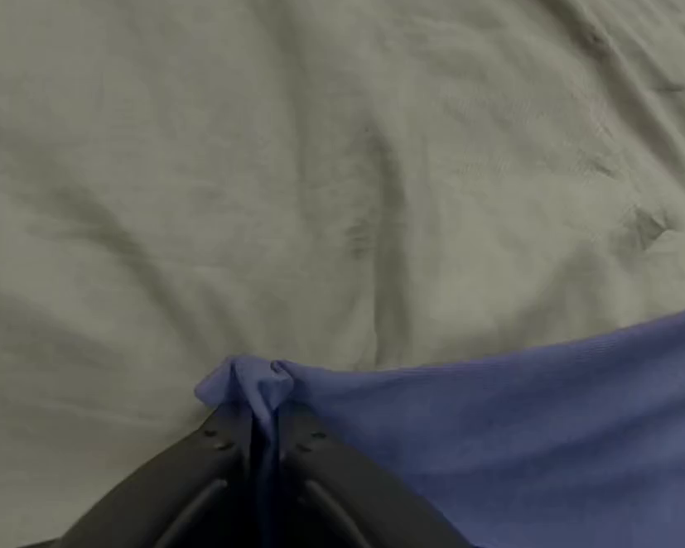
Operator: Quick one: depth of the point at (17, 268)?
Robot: It's 91 mm away.
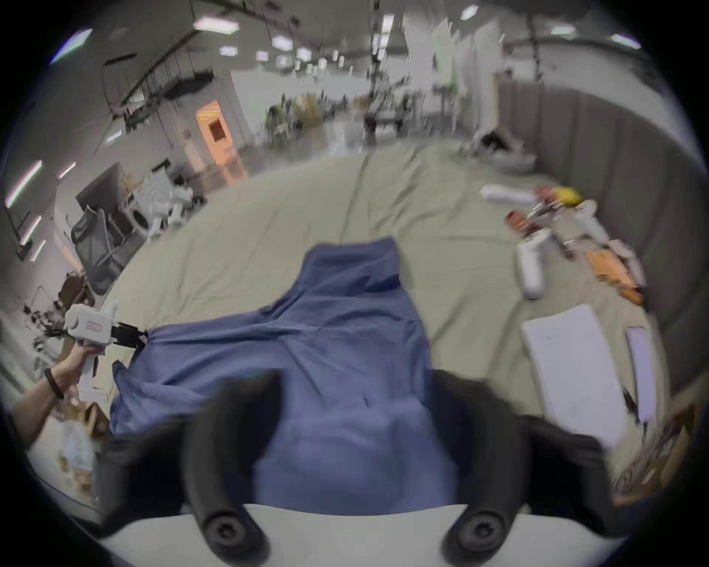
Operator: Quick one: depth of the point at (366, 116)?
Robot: It's 2987 mm away.
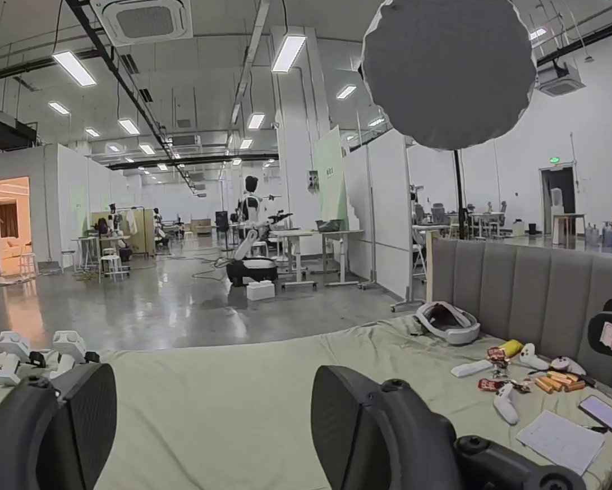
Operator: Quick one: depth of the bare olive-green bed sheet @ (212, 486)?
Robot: It's 475 mm away.
